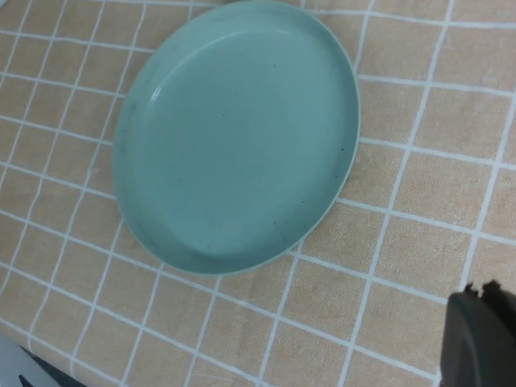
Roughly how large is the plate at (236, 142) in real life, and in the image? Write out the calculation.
Physical span ≈ 18.9 cm
Opposite edges: (171, 266), (300, 9)
Span in pixels = √((300 - 171)² + (266 - 9)²) = 288 px
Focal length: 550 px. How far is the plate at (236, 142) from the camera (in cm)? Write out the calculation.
Depth = focal length · physical span / span in pixels = 550 · 18.9 / 288 = 36.1 cm
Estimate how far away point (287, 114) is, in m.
0.36
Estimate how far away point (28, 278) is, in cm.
44.5
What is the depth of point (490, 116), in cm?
30.5
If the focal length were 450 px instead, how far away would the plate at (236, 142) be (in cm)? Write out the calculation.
Depth = focal length · physical span / span in pixels = 450 · 18.9 / 288 = 29.5 cm
